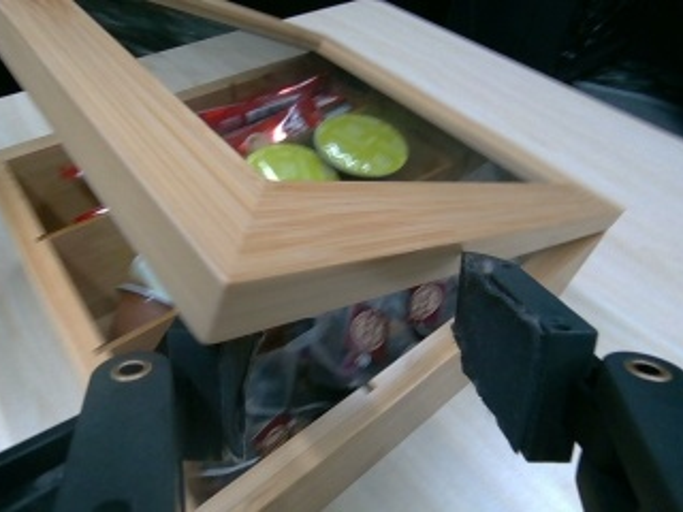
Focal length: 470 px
**Question:** Depth estimate for pixel 387,152, please. Give it in millimeters.
**Answer:** 262 mm.

**Question:** Depth estimate for pixel 547,325, please. Give it in millimeters.
**Answer:** 70 mm.

**Question:** Depth estimate for pixel 669,218, please. Give it in millimeters.
**Answer:** 364 mm.

**Question:** Depth estimate for pixel 598,167, please. Give it in millimeters.
**Answer:** 402 mm.

**Question:** Depth estimate for pixel 649,250, please. Give it in millimeters.
**Answer:** 339 mm.

**Question:** Depth estimate for pixel 500,33, please. Give it in millimeters.
**Answer:** 1635 mm.

**Question:** Tell me how far it is between pixel 500,33 and pixel 649,250. Give it in millimeters.
**Answer:** 1546 mm.

**Question:** What's the z-distance of pixel 255,161 from the camera (millimeters)?
**Answer:** 242 mm.

